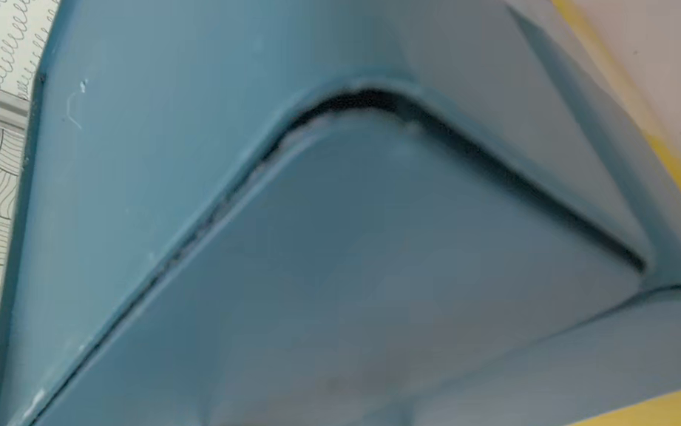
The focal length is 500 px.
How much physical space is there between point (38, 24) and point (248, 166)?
0.575 metres

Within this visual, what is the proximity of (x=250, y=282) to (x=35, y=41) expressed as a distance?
0.590 m

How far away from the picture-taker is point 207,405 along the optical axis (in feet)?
0.316

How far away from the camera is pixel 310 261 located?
2.46 inches

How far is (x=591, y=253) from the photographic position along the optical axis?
75 millimetres

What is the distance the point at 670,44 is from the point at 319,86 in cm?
26.8

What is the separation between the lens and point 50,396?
82 mm

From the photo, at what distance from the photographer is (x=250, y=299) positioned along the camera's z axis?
0.220ft

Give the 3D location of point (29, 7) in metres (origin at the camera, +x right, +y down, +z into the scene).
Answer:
(-0.317, -0.195, 0.481)

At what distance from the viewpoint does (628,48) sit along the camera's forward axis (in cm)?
28.1

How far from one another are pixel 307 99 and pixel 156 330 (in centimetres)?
4.2

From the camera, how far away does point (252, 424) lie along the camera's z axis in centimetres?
10.9

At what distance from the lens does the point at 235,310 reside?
69 millimetres

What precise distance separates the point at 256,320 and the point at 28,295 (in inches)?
4.96

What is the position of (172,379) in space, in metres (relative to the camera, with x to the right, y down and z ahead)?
(-0.031, 0.028, 0.084)

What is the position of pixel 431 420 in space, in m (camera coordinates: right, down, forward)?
(0.022, 0.050, 0.128)

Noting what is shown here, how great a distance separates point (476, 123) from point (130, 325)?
5.2 centimetres

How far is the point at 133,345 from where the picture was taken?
0.073m
